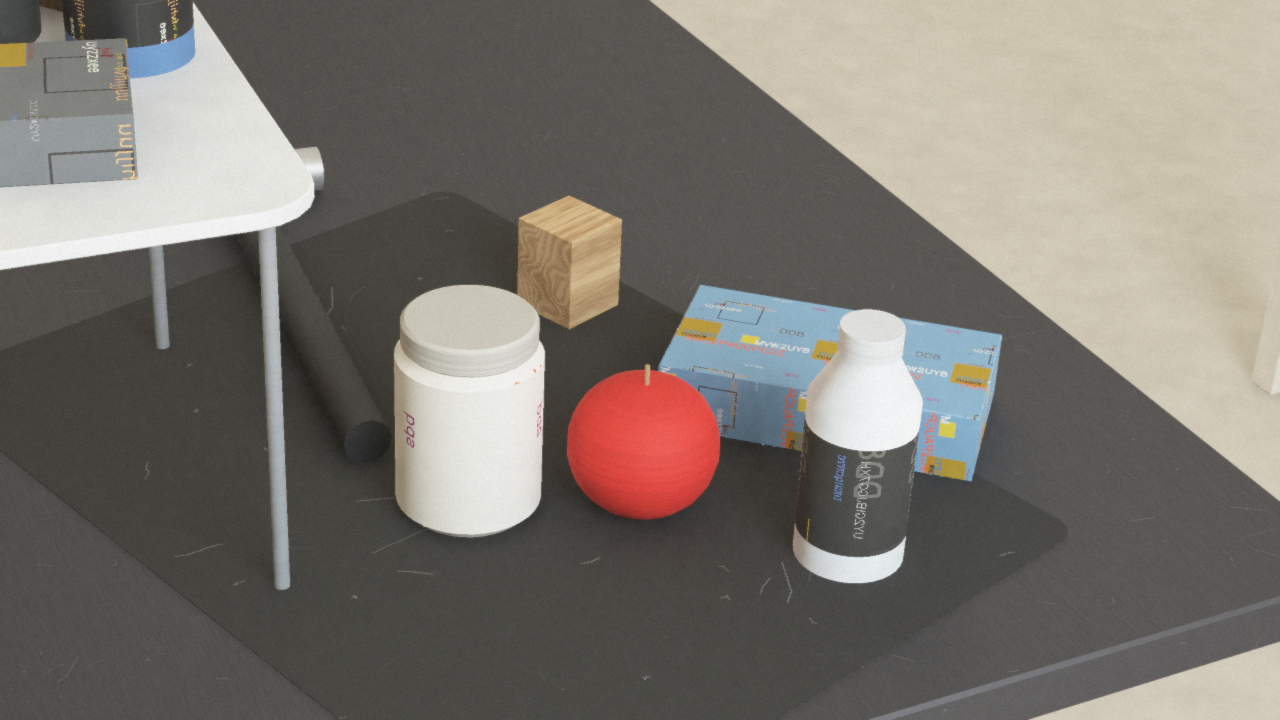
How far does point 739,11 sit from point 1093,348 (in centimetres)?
103.6

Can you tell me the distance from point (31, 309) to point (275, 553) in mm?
304

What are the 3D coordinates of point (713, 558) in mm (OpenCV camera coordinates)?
(35, 95, 1105)

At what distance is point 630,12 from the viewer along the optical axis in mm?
1692

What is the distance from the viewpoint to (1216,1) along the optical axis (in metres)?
3.57

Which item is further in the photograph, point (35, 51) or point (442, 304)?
point (442, 304)

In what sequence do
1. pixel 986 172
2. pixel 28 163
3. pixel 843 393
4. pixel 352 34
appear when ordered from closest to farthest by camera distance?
pixel 28 163 → pixel 843 393 → pixel 352 34 → pixel 986 172

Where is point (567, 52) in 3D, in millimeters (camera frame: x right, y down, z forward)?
(-51, -217, 1623)

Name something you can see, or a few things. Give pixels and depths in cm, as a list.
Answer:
- box [792,343]: 120.9 cm
- jar [468,410]: 106.7 cm

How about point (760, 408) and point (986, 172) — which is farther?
point (986, 172)

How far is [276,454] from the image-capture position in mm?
1030

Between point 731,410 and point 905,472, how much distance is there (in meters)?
0.14

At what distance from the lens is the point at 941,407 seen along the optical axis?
45.69 inches

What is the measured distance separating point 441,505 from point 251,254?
27.9 cm

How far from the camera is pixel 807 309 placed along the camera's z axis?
4.072 feet

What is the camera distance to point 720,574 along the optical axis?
1094 millimetres

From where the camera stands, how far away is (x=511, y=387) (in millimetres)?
1069

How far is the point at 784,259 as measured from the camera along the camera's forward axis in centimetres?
137.1
